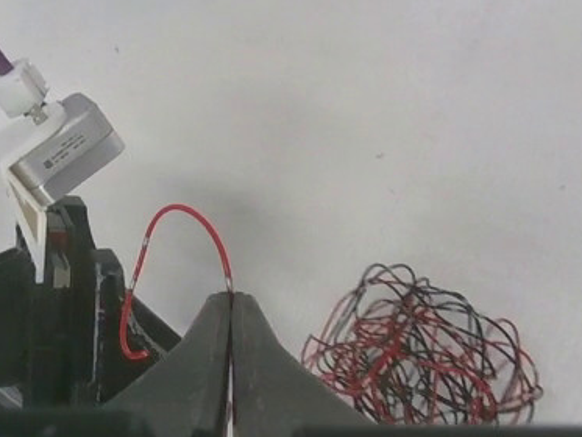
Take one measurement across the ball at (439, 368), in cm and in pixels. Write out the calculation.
Physical span ≈ 13.0 cm
Endpoints: (333, 311), (530, 417)
Apparent span = √((530 − 333)² + (417 − 311)²) = 224 px
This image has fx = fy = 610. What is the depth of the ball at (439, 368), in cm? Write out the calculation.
Depth = focal length × physical span ÷ apparent span = 610 × 13.0 ÷ 224 = 35.4 cm
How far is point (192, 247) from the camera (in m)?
0.469
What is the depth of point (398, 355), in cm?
37.8
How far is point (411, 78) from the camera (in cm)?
43.0
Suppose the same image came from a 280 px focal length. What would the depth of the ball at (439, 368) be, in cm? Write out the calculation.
Depth = focal length × physical span ÷ apparent span = 280 × 13.0 ÷ 224 = 16.2 cm
